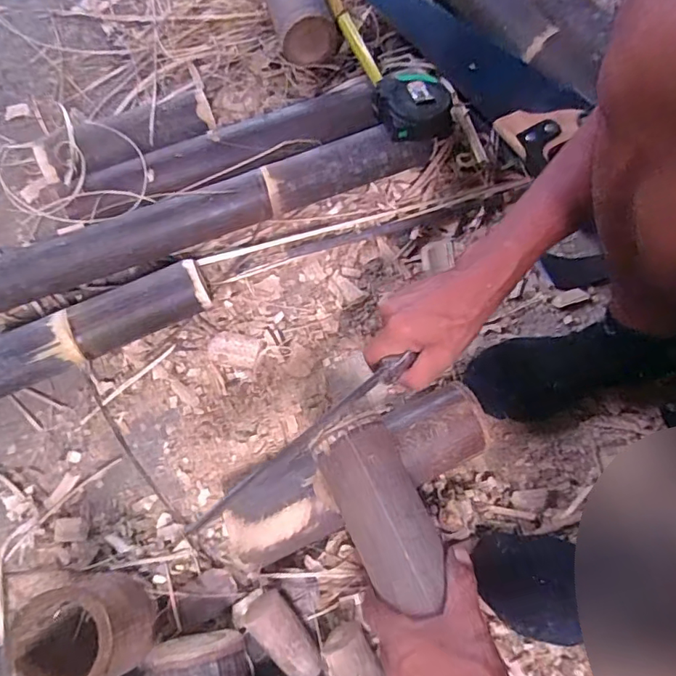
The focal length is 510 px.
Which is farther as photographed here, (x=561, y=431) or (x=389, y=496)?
(x=561, y=431)

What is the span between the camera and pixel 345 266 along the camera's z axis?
629 mm

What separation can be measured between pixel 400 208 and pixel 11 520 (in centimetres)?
56.5

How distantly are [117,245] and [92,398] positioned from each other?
7.00 inches

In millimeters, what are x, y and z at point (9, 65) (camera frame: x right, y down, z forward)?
(-466, -385, 719)

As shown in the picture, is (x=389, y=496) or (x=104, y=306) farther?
(x=104, y=306)

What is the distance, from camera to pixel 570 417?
574 mm

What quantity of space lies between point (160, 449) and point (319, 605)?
236 millimetres

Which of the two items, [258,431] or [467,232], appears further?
[467,232]

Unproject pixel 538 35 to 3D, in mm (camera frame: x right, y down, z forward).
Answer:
(258, -388, 662)

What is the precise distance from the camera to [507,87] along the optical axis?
64.7 centimetres

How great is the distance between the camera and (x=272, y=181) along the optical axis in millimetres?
596

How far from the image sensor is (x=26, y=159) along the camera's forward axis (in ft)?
2.061

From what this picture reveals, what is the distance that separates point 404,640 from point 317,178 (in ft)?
1.587

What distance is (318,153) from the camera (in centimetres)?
61.7

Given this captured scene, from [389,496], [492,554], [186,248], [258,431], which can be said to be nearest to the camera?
[389,496]

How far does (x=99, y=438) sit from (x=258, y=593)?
0.796 feet

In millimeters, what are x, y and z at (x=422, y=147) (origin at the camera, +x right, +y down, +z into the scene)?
(102, -230, 618)

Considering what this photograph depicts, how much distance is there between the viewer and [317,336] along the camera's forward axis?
59.4 centimetres

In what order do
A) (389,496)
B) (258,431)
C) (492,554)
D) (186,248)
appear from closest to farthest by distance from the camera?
(389,496), (492,554), (258,431), (186,248)

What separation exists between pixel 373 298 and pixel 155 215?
273 mm

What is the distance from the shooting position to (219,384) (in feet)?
1.891

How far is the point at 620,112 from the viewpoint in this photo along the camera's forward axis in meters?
0.257
